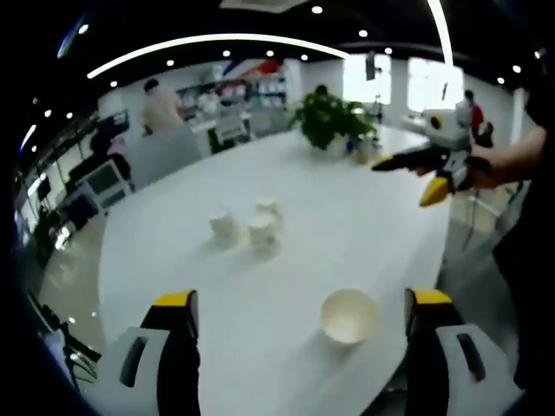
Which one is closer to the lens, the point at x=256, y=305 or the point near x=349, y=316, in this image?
the point near x=349, y=316

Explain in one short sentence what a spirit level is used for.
A spirit level is used to check whether a surface is perfectly horizontal or vertical.

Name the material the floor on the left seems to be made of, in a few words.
Shiny, smooth tile or polished stone

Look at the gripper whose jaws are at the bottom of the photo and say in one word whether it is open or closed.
Open

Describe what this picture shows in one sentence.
A wide-angle view from a gripper shows a white table with several pale cups and a leafy green plant, with another yellow-tipped gripper held at the right and people in an office-like room behind.

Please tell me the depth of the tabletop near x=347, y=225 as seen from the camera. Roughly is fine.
0.46 m

